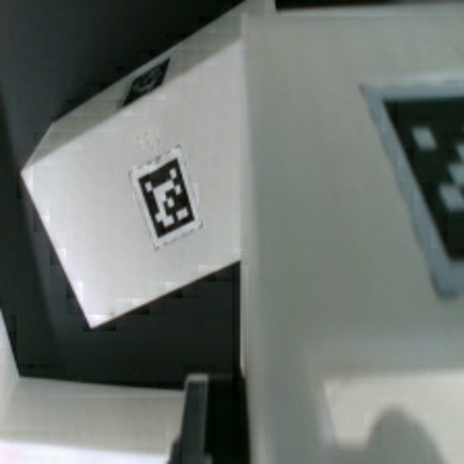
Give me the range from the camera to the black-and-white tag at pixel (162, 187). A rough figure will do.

From where the picture was taken, the black-and-white tag at pixel (162, 187) is about 6in away.

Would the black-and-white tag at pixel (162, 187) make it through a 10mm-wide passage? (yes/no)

No

